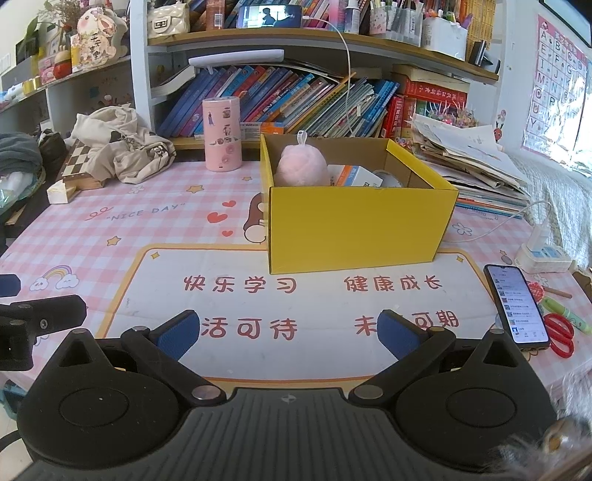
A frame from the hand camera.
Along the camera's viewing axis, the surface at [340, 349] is 26 centimeters out.
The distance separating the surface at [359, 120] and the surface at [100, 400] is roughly 77 centimeters.
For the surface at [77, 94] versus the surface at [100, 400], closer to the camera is the surface at [100, 400].
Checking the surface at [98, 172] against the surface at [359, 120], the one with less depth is the surface at [98, 172].
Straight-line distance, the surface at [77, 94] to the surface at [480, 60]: 128 centimeters.
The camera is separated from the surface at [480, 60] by 45 centimeters.
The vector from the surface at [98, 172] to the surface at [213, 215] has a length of 33 centimeters.
